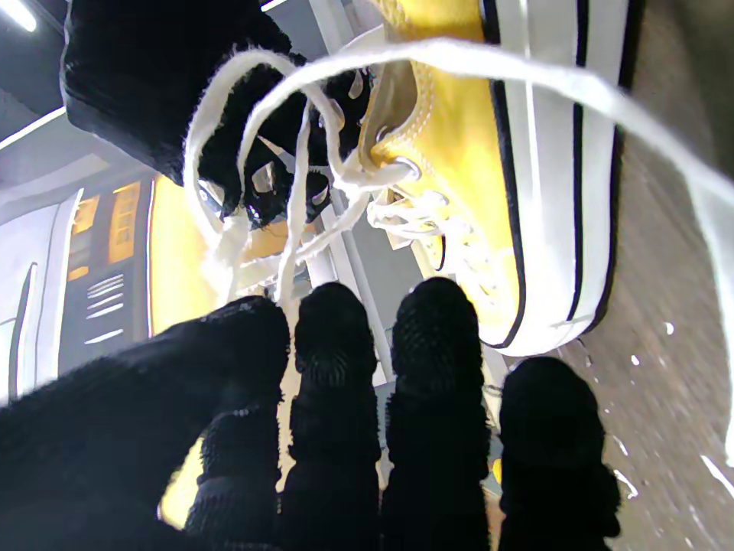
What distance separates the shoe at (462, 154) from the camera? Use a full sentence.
The estimated depth of the shoe at (462, 154) from the camera is 13.4 centimeters.
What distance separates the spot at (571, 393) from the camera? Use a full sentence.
The estimated depth of the spot at (571, 393) from the camera is 9.8 centimeters.
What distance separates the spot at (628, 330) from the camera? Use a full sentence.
The estimated depth of the spot at (628, 330) from the camera is 17.3 centimeters.
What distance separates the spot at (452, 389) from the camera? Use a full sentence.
The estimated depth of the spot at (452, 389) from the camera is 9.7 centimeters.
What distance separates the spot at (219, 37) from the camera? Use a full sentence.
The estimated depth of the spot at (219, 37) from the camera is 16.4 centimeters.
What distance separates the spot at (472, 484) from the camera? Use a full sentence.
The estimated depth of the spot at (472, 484) from the camera is 9.4 centimeters.
